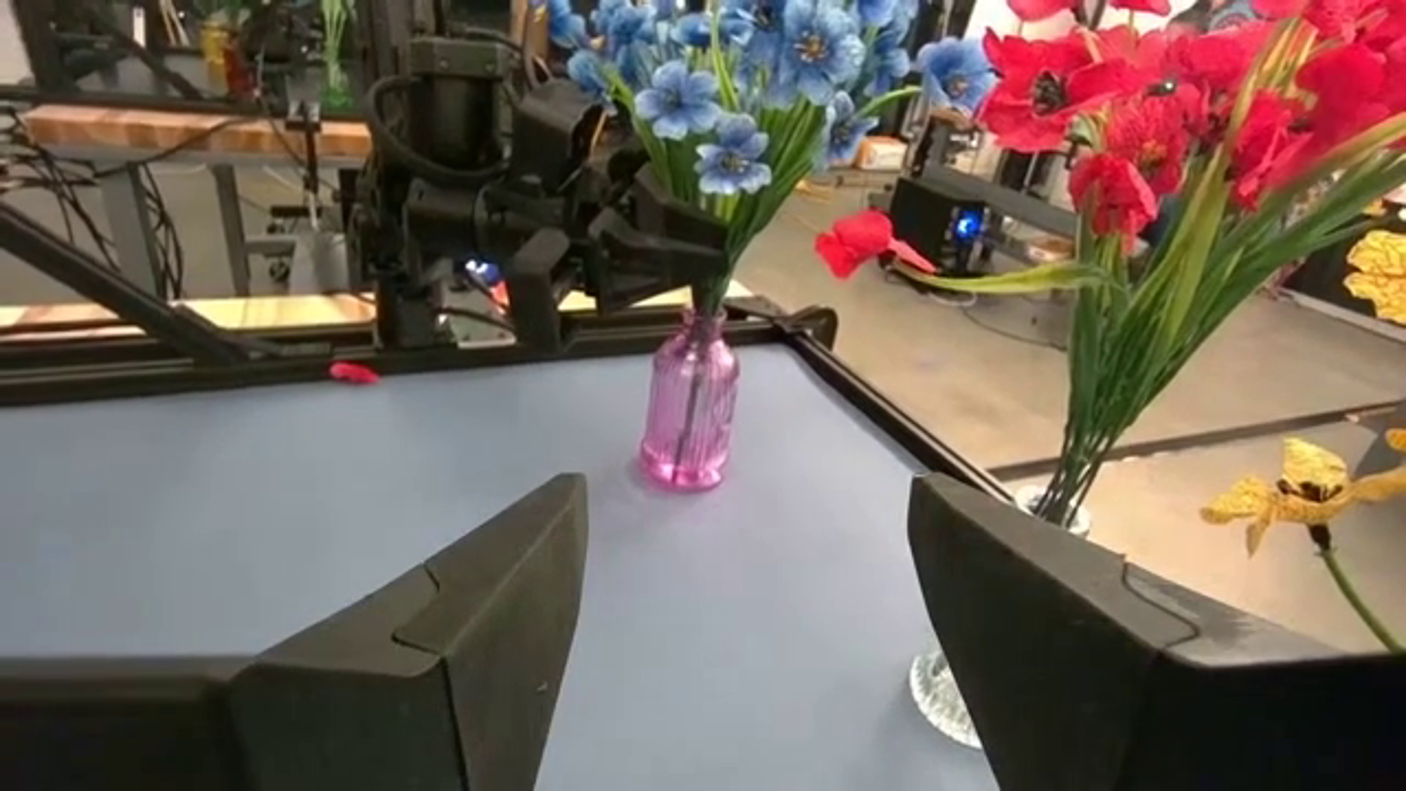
**Question:** Test: the red flower at (1110, 190) width greater than 0.04 m?
Options: Yes | No
**Answer:** No

